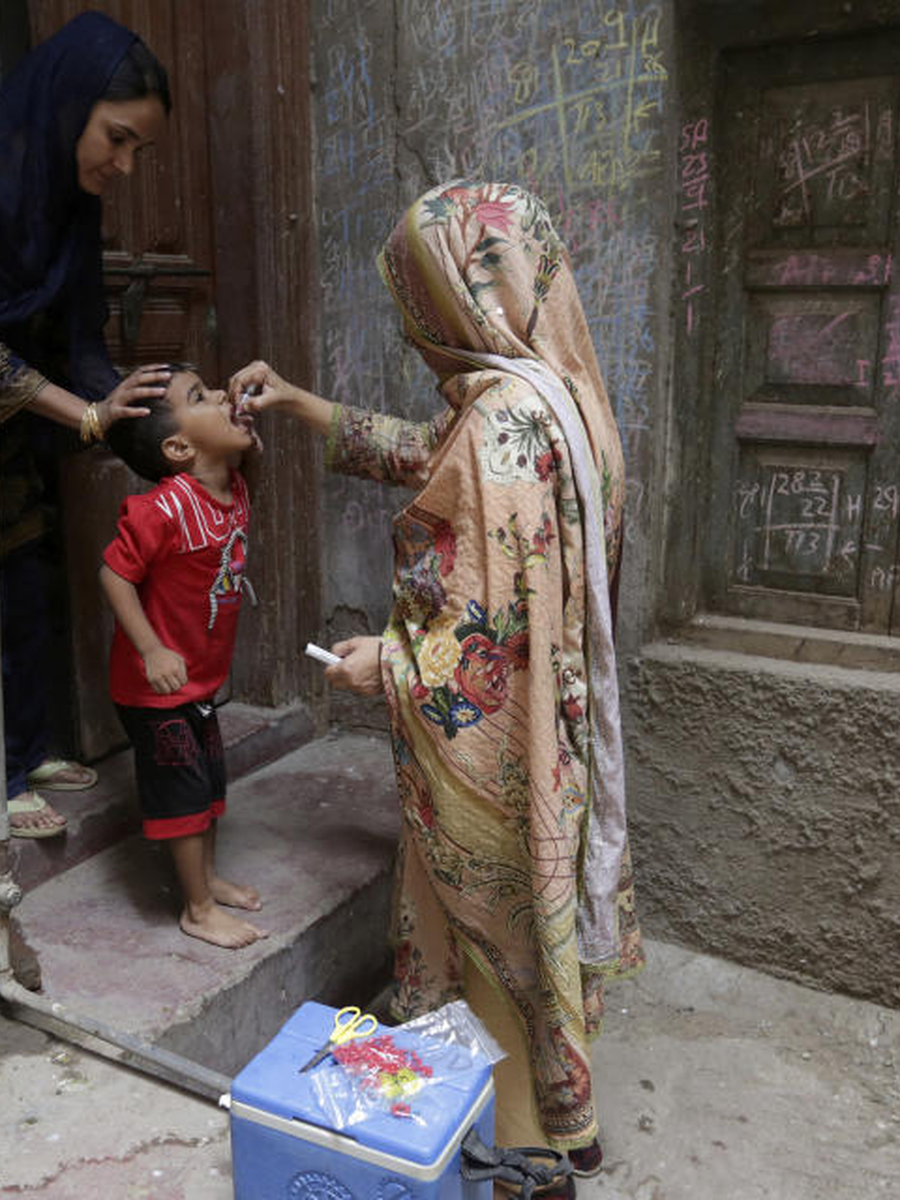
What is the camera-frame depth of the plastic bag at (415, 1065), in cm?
161.6
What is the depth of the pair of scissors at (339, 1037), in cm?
170.1
